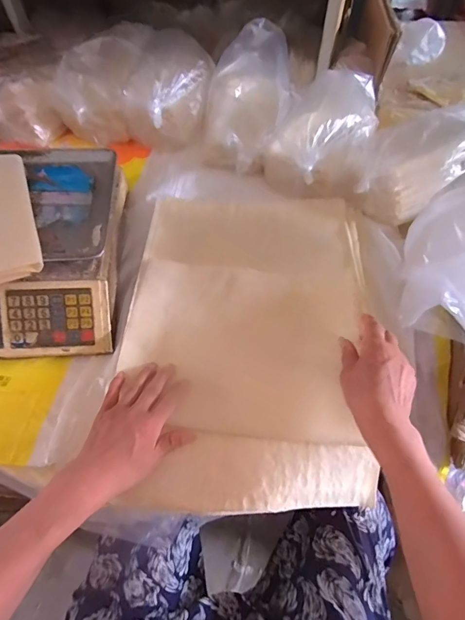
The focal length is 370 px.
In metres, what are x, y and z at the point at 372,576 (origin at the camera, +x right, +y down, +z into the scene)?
(0.166, 0.315, 0.438)

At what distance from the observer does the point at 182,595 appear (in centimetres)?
46.1

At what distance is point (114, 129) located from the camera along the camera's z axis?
746 millimetres

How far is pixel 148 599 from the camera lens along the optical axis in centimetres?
42.5

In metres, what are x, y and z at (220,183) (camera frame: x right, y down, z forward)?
(-0.021, -0.227, 0.666)

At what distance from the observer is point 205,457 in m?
0.420

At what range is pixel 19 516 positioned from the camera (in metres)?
0.333

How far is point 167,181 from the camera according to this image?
2.194 feet

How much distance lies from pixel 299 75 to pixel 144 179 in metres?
0.421

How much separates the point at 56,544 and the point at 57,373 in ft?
0.688

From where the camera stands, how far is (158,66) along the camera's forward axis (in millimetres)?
686

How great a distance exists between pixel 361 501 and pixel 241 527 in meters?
0.504

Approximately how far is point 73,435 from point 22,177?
1.210 ft

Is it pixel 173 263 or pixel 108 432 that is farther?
pixel 173 263

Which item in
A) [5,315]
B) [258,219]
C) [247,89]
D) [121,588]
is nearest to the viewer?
[121,588]

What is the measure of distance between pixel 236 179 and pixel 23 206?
35.0 centimetres

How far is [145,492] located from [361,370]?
260 millimetres

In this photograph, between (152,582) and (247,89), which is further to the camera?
(247,89)

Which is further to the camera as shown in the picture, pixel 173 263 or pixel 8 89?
pixel 8 89

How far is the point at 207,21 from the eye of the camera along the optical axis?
3.482ft

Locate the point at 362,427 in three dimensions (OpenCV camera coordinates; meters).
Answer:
(0.126, 0.114, 0.360)

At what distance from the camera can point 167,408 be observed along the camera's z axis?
41.5 cm

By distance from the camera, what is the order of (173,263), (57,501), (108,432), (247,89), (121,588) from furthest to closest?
1. (247,89)
2. (173,263)
3. (121,588)
4. (108,432)
5. (57,501)
